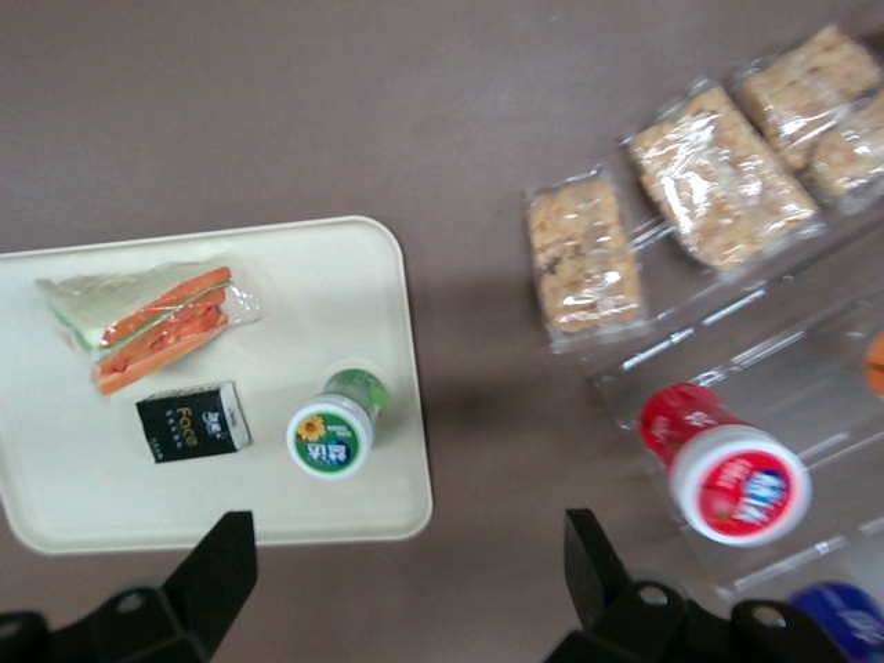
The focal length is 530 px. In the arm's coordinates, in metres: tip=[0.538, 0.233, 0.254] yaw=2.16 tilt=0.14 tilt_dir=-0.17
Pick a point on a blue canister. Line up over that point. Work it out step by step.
Blue canister: pixel (846, 611)
Where the gripper would land: (469, 324)
Offset right in the picture ≈ 0.190 m
Offset up in the picture ≈ -0.106 m
Picture right, in the arm's axes = (cos(yaw), sin(yaw)) = (cos(2.16), sin(2.16)) = (-0.556, 0.831)
Picture up, in the arm's axes = (-sin(yaw), cos(yaw)) = (-0.831, -0.556)
Move = offset right × picture right + offset up × picture up = 0.190 × (-0.556, 0.831) + (-0.106) × (-0.831, -0.556) = (-0.018, 0.217) m
Goal = tip + move = (0.538, 0.233) + (-0.018, 0.217) = (0.520, 0.450) m
Length of the move = √((-0.018)² + 0.217²) = 0.218 m
Already lined up (within 0.02 m)? 0.218 ≥ 0.02, so no
